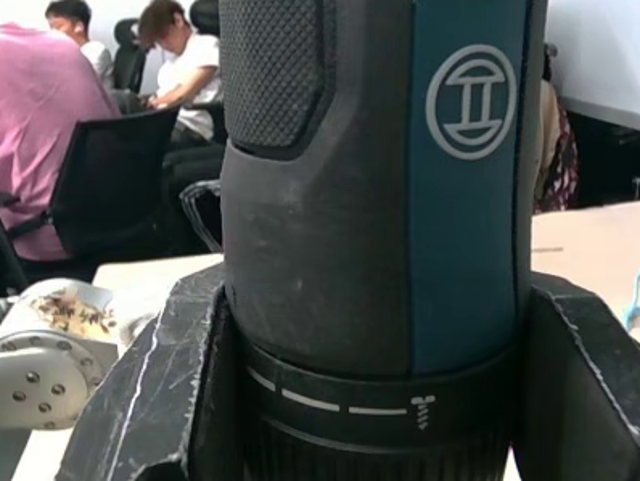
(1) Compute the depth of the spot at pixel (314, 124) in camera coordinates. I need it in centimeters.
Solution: 6 centimeters
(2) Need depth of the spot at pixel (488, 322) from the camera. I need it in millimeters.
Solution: 72 millimeters
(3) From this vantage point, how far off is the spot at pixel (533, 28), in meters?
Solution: 0.06 meters
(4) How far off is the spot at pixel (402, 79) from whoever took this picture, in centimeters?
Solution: 6 centimeters
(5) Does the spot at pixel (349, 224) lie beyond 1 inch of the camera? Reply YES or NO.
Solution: YES
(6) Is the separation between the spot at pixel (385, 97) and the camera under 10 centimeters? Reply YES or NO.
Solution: YES
